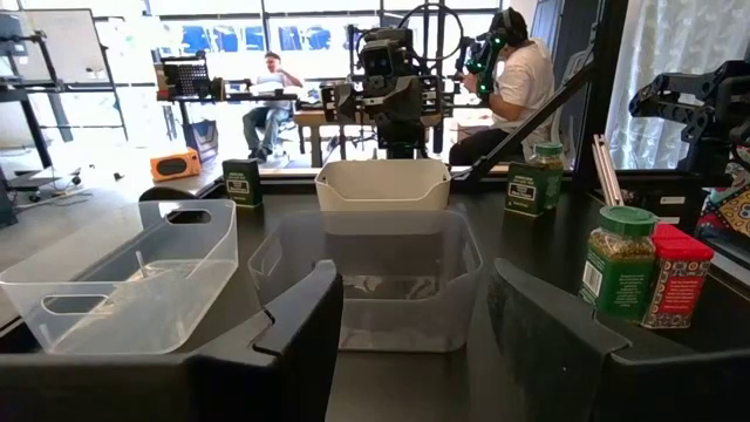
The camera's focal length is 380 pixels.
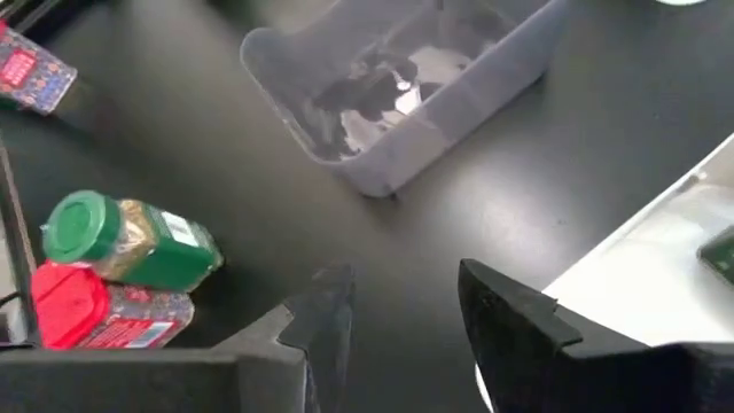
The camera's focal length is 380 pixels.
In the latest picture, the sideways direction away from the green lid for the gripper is right.
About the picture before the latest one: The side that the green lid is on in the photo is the right.
